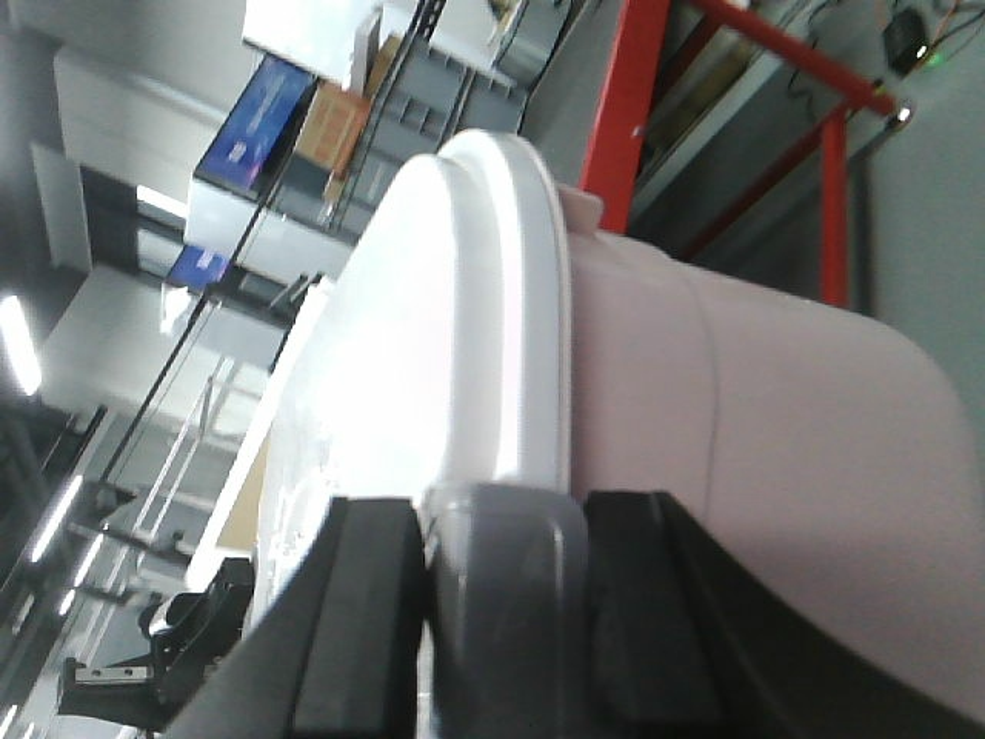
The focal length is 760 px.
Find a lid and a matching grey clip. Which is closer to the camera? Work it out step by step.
Lid: at (448, 308), depth ≈ 14.0 cm
Matching grey clip: at (507, 578), depth ≈ 10.0 cm
Depths: 10.0 < 14.0
Answer: matching grey clip
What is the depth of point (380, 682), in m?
0.07
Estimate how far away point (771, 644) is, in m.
0.08
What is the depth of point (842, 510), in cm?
15.7
